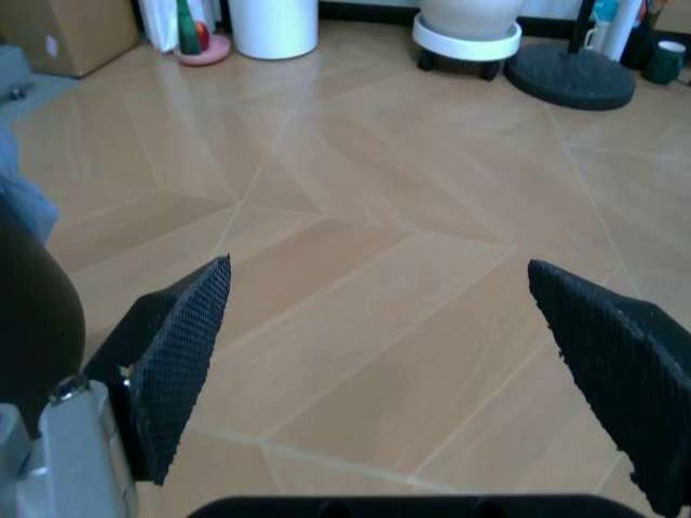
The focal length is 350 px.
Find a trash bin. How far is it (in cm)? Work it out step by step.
Pixel: (272, 29)
Endpoints: (232, 29), (316, 29)
Apparent size = 316 − 232 = 84 px
Actual size ≈ 32.7 cm
Distance from the camera = focal length × actual size ÷ apparent size = 350 × 32.7 ÷ 84 = 136.3 cm
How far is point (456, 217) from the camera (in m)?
0.76
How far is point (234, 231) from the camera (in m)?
0.73
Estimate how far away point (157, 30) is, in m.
1.36
